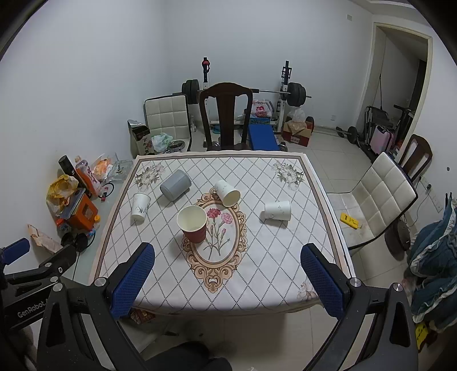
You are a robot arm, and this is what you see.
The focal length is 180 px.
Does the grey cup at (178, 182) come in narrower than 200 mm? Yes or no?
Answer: Yes
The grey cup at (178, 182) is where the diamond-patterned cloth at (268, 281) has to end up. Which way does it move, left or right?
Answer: Left
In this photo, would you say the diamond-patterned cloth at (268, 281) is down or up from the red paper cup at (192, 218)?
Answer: Down
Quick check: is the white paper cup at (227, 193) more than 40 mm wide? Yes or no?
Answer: Yes
